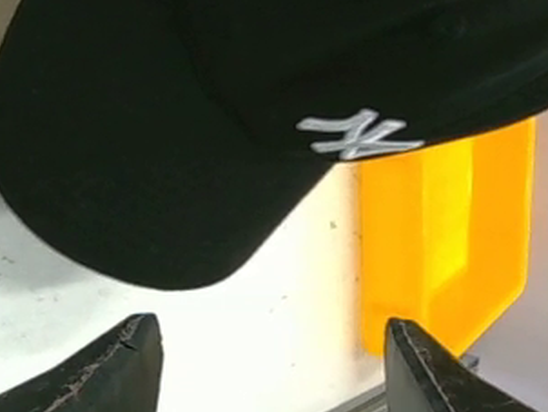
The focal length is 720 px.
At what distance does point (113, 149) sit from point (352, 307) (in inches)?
14.89

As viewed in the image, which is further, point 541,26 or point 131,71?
point 131,71

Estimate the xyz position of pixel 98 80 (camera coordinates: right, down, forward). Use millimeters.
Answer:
(-52, -37, 216)

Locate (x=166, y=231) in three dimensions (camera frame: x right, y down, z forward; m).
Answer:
(-0.039, 0.009, 0.260)

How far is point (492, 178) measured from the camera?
2.355 ft

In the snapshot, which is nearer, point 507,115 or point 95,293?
point 507,115

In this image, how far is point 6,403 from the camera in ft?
0.314

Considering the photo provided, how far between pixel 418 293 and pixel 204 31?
14.77 inches

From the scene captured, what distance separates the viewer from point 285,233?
488 mm

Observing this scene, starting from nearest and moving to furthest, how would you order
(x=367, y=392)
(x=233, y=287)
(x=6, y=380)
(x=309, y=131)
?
1. (x=309, y=131)
2. (x=6, y=380)
3. (x=233, y=287)
4. (x=367, y=392)

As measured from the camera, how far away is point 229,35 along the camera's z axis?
202 millimetres

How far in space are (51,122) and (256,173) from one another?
0.243ft

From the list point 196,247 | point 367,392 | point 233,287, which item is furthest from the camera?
point 367,392

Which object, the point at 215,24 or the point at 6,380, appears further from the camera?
the point at 6,380

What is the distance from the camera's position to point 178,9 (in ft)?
0.672

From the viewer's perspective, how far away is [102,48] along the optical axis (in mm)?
211

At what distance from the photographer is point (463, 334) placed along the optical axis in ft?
2.032

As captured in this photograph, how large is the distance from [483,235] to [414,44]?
1.916 ft

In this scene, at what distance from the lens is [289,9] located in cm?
18.9

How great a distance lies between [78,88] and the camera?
217mm

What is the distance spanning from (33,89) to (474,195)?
1.925ft

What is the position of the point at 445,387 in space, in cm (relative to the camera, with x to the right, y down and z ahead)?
(2.5, 2.6, 10.0)

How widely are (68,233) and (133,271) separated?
0.104 ft
